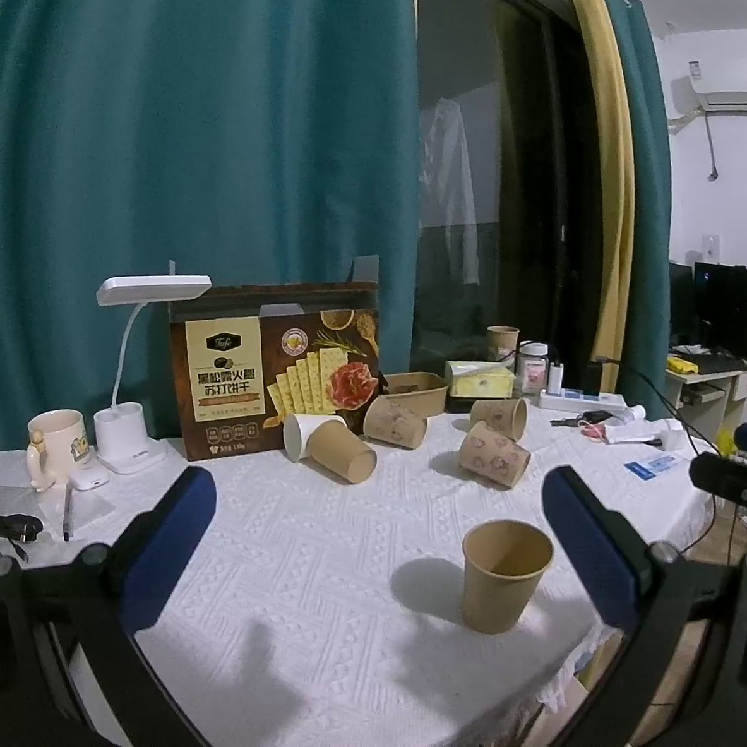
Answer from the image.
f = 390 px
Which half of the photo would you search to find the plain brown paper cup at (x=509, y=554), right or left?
right

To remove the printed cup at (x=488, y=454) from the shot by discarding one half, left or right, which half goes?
right

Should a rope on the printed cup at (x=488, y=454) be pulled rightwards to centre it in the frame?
no

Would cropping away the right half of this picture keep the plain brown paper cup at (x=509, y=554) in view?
no

